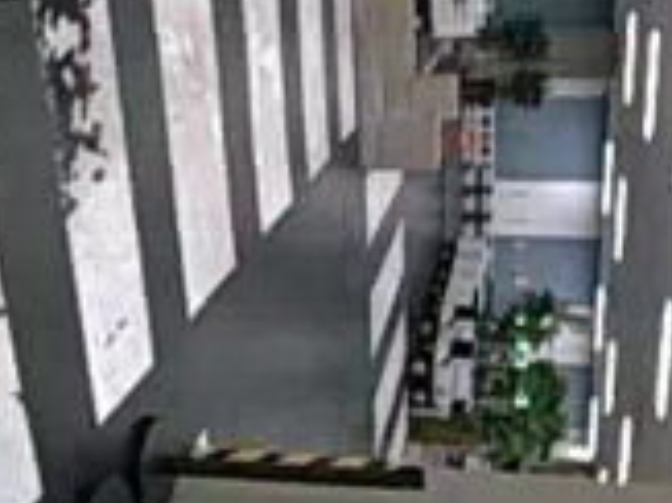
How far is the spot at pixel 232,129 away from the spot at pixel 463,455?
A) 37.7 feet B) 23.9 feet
B)
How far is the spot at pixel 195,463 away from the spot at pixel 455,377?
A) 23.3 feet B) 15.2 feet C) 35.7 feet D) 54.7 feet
A)
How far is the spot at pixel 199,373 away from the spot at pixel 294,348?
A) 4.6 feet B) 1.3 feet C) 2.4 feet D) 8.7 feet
A)
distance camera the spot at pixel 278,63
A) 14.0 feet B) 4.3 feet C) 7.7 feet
A)
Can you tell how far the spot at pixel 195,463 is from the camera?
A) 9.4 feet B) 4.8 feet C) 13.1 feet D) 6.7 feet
A)
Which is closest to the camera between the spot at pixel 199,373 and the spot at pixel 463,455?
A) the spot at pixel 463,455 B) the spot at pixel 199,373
B)
